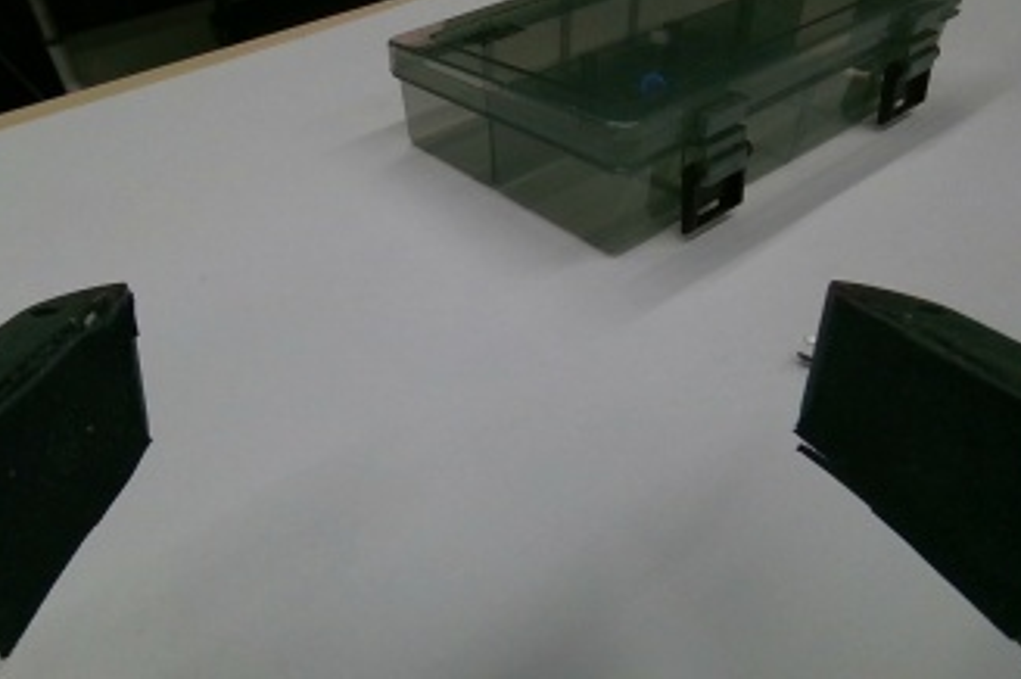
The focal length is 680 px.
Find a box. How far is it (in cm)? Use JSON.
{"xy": [633, 116], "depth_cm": 20.0}
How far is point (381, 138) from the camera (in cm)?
31.8
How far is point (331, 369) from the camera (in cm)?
19.9
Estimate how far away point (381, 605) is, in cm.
14.0
